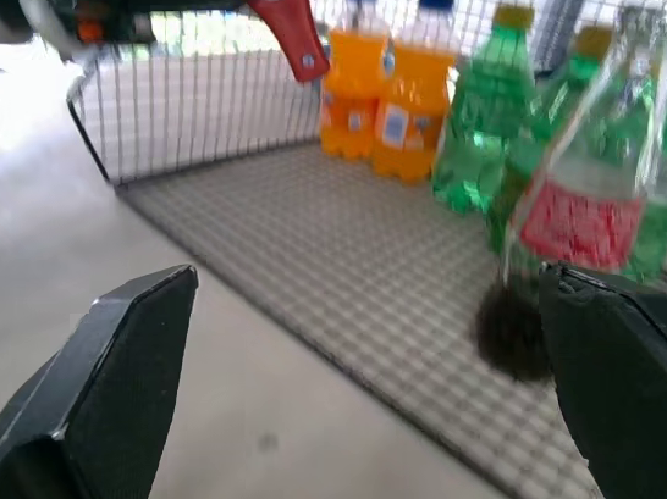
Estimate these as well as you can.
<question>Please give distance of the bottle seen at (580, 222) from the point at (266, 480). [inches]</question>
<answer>6.7 in</answer>
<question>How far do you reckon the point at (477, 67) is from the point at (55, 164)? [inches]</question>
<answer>13.8 in</answer>
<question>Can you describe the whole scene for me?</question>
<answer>A wire mesh basket holds several plastic bottles, some orange and some green, grouped towards the back and right. A red and dark object pokes in at the top left, and two dark gripper fingers show at the lower edges. The picture is rather blurry and the background is bright.</answer>
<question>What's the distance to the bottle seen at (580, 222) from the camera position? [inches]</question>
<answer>8.4 in</answer>
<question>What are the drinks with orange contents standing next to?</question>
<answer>They are standing next to green bottles.</answer>
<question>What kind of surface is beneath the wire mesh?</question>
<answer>The mesh rests on a plain, pale grey surface.</answer>
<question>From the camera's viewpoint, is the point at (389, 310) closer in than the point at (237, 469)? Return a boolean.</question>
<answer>false</answer>
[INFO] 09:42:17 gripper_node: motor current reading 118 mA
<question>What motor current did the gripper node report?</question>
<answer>118 mA</answer>
